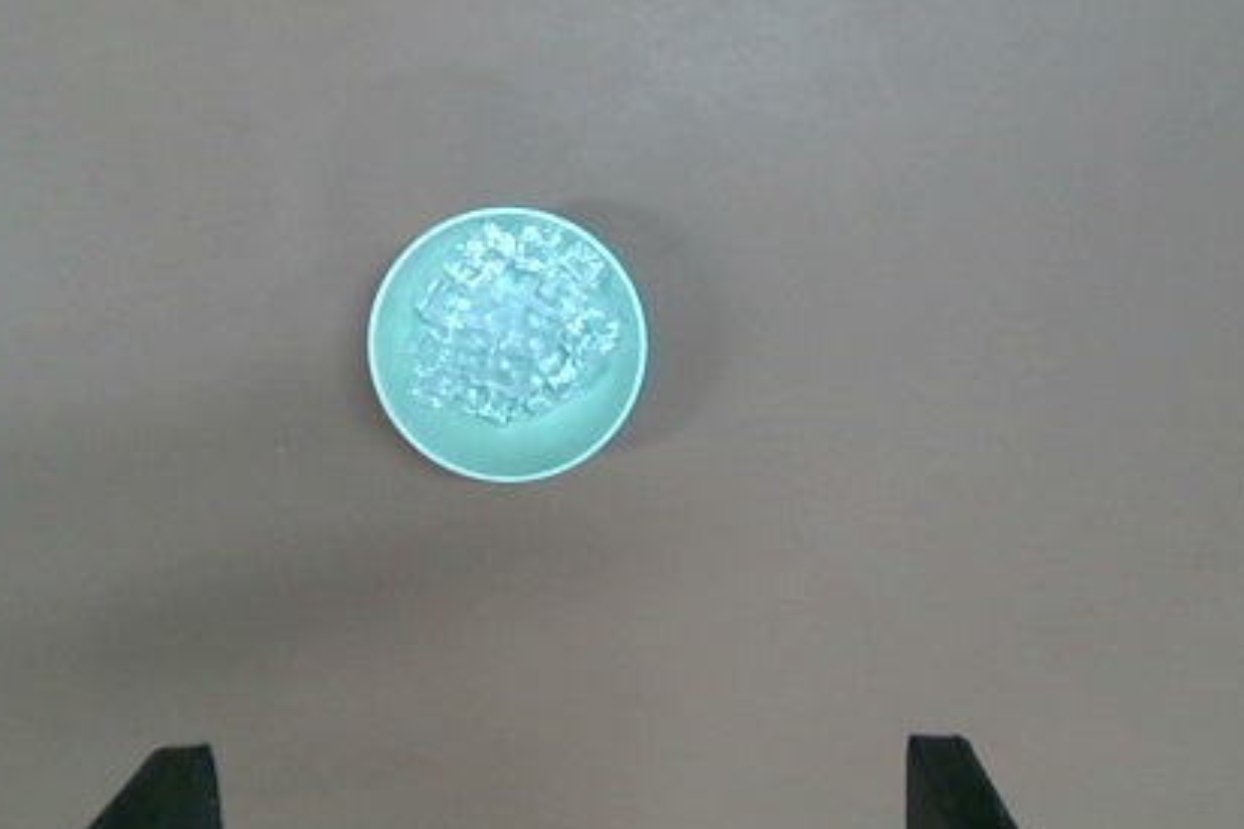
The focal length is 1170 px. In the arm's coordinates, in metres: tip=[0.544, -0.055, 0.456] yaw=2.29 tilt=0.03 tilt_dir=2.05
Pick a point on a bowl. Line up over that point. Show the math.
Bowl: pixel (405, 399)
Spot straight below the gripper: (589, 351)
Offset right in the image ≈ -0.090 m
Offset up in the image ≈ -0.019 m
Image right, in the arm's axes = (cos(yaw), sin(yaw)) = (cos(2.29), sin(2.29)) = (-0.659, 0.752)
Image up, in the arm's axes = (-sin(yaw), cos(yaw)) = (-0.752, -0.659)
Move = offset right × image right + offset up × image up = -0.090 × (-0.659, 0.752) + (-0.019) × (-0.752, -0.659) = (0.074, -0.055) m
New position = tip + move = (0.544, -0.055) + (0.074, -0.055) = (0.618, -0.110) m
Distance to move = √(0.074² + (-0.055)²) = 0.092 m
Lined up before moving (within 0.02 m)? 0.092 ≥ 0.02, so no
